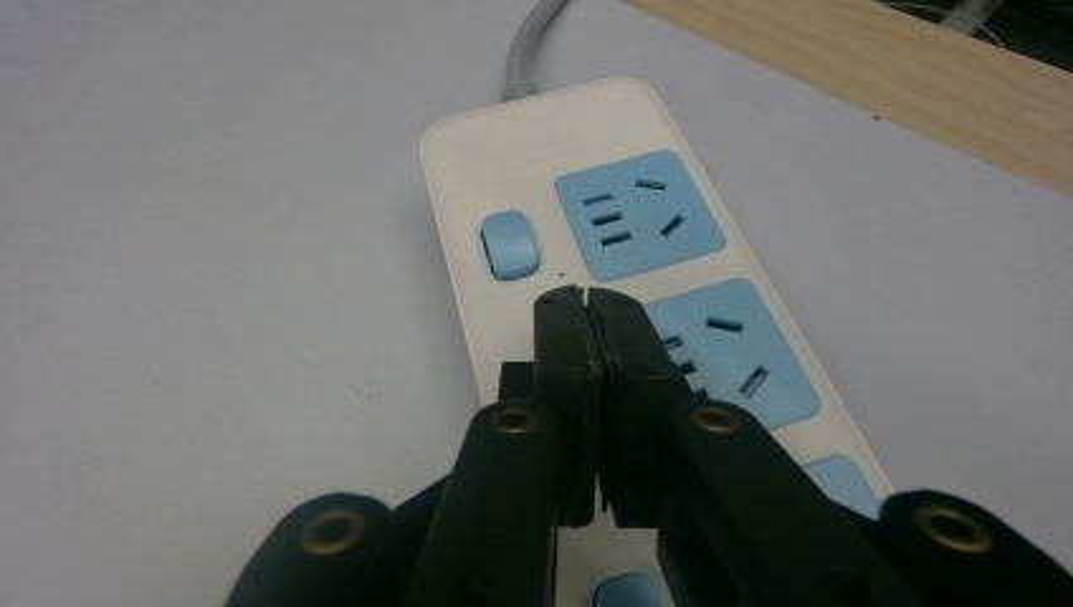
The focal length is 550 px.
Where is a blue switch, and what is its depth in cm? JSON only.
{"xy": [507, 241], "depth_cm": 13.1}
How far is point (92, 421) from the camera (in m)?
0.147
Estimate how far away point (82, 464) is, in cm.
14.2
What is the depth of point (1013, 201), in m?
0.169
